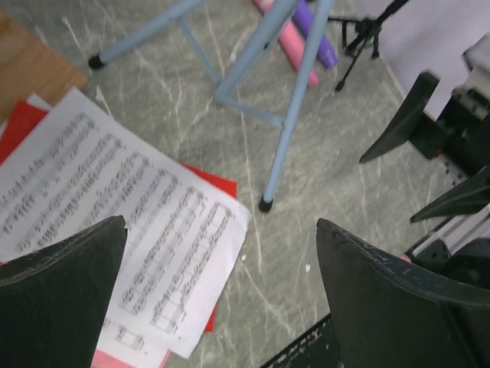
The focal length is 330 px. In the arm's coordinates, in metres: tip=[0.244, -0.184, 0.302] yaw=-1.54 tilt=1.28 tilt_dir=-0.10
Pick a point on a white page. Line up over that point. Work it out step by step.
White page: pixel (83, 174)
Going straight down, the gripper lands at: (131, 278)
Error right in the image ~ -0.072 m
Error up in the image ~ 0.120 m
Image right, in the arm's axes = (cos(yaw), sin(yaw)) = (cos(-1.54), sin(-1.54)) = (0.031, -1.000)
Image up, in the arm's axes = (-sin(yaw), cos(yaw)) = (1.000, 0.031)
Move = error right * image right + error up * image up = -0.072 * (0.031, -1.000) + 0.120 * (1.000, 0.031) = (0.118, 0.076) m
New position = tip + move = (0.244, -0.184) + (0.118, 0.076) = (0.362, -0.108) m
Distance to move = sqrt(0.118**2 + 0.076**2) = 0.140 m
Lined up before the move (within 0.02 m)? 0.140 >= 0.02, so no
